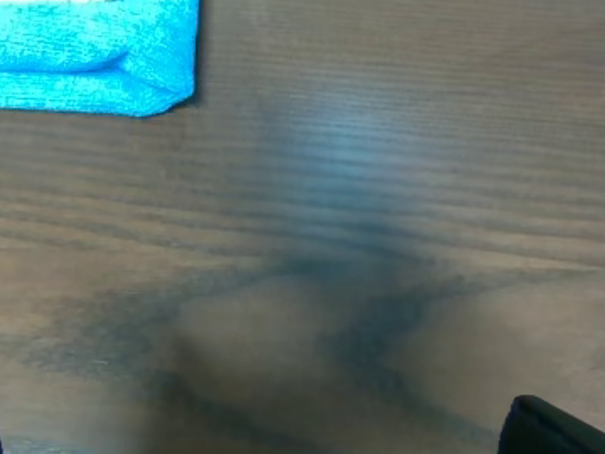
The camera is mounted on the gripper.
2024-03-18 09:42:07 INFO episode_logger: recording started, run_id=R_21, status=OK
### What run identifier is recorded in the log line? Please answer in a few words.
R_21

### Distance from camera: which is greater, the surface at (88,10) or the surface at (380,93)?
The surface at (380,93)

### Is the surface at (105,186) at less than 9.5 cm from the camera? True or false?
False

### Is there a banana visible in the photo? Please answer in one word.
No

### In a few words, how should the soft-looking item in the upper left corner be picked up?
Pinch an edge gently and lift.

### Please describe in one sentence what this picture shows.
The picture shows a dark brown wood-grain surface with part of a bright blue, cloth-like item at the upper left and a black object at the lower right edge.

